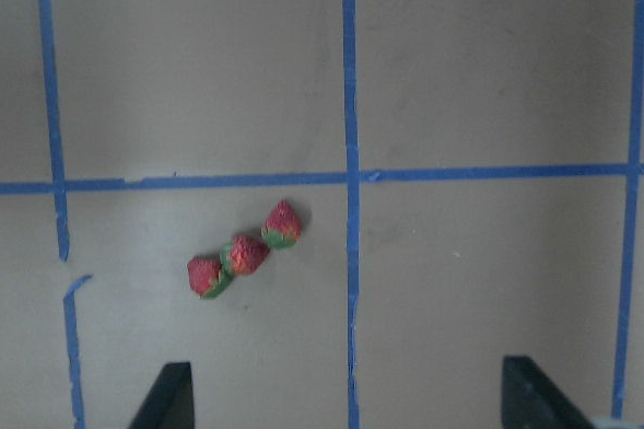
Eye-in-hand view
### On which side, left or right, of the fingers is the strawberry near (283, 225)?
left

